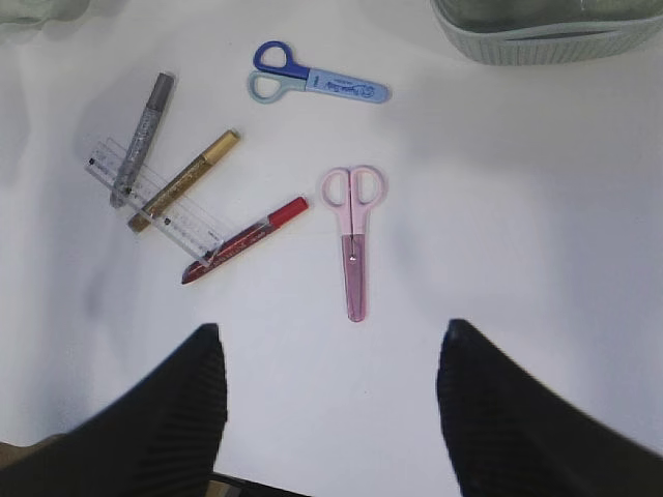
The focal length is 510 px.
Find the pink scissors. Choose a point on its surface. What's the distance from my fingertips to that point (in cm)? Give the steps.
Where the fingertips would meet: at (328, 335), depth ~ 12.1 cm
Pink scissors: at (353, 211), depth ~ 40.6 cm
Ahead = object depth - fingertip depth = 40.6 - 12.1 = 28.5 cm
Right of the fingertips ~ 1.7 cm
Down from the fingertips ~ -3.9 cm
Distance = sqrt(ahead**2 + right**2 + down**2) = sqrt(28.5**2 + 1.7**2 + (-3.9)**2) = 28.8 cm
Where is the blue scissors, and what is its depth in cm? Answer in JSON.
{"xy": [293, 77], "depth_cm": 42.8}
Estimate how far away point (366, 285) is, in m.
0.403
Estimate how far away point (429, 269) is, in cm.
38.8
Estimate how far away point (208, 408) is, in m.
0.104
